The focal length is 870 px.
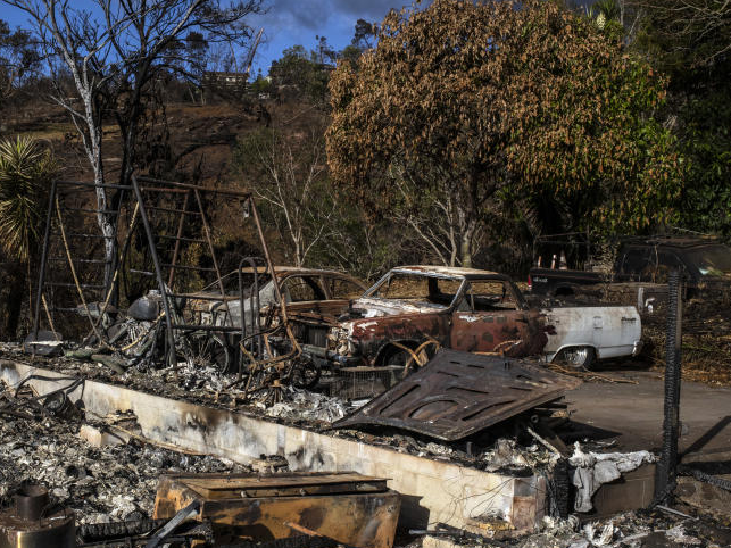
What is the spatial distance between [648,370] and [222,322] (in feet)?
21.8

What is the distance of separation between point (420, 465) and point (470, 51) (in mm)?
11355

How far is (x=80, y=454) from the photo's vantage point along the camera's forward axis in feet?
24.4

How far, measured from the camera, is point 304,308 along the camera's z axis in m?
10.6

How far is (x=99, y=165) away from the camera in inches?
609

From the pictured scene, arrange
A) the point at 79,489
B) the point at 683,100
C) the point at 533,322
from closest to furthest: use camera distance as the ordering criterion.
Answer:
the point at 79,489 → the point at 533,322 → the point at 683,100

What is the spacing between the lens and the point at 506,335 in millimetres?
10277

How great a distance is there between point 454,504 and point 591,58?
1258cm

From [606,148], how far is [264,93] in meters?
34.5

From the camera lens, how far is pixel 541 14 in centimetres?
1656

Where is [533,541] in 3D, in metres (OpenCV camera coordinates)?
(1.07, 1.70, 5.53)

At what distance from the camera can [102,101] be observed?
1665 centimetres

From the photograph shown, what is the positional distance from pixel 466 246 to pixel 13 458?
12077 mm

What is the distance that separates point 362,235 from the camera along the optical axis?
2196cm

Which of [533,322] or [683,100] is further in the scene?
[683,100]

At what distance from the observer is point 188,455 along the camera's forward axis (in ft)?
25.3

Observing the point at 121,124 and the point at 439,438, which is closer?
the point at 439,438

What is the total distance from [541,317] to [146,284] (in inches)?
342

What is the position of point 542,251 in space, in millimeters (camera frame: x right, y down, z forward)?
(4303, -536, 21304)

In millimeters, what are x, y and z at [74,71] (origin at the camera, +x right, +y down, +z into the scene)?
(-5451, -3801, 16111)

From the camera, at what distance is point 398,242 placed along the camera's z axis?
21.1 meters

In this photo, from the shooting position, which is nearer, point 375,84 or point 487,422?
point 487,422

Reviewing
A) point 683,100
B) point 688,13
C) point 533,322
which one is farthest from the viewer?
point 683,100
